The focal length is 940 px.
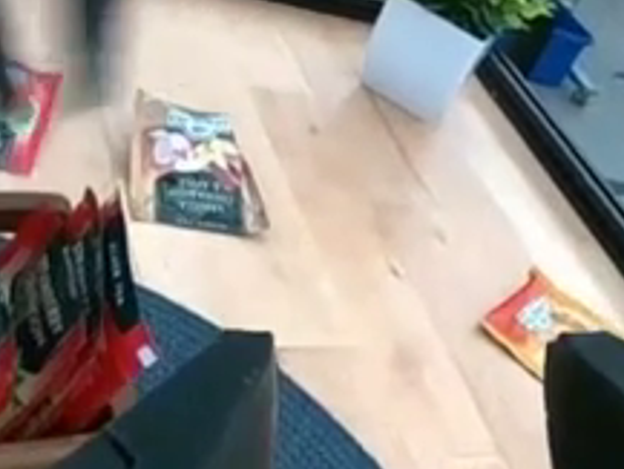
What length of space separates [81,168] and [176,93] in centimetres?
9.6

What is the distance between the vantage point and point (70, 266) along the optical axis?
0.262 m

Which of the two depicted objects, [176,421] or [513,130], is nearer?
[176,421]

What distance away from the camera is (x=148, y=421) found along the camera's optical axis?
0.252 feet

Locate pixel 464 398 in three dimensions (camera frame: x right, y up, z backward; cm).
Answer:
(6.7, -7.1, -40.8)

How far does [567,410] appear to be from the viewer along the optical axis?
0.309 feet

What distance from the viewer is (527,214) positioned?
0.551 meters

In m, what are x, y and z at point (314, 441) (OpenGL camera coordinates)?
(0.001, -0.078, -0.354)

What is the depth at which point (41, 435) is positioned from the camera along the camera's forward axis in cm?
25.6

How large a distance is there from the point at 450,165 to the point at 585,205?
3.63 inches

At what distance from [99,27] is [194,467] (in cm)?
16.5

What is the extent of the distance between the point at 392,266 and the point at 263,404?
14.59 inches

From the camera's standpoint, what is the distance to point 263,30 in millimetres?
593

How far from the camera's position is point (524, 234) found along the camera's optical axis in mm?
532

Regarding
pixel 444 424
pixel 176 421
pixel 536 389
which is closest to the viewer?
pixel 176 421

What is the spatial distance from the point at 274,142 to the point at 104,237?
0.245m

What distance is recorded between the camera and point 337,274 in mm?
438

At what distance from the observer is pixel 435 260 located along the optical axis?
0.478 meters

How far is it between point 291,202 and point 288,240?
0.102ft

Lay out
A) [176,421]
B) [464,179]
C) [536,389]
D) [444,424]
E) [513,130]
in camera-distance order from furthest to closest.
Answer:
1. [513,130]
2. [464,179]
3. [536,389]
4. [444,424]
5. [176,421]

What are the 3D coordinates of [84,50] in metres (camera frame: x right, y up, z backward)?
(-0.053, 0.043, -0.217)

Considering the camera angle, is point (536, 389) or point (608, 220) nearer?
point (536, 389)
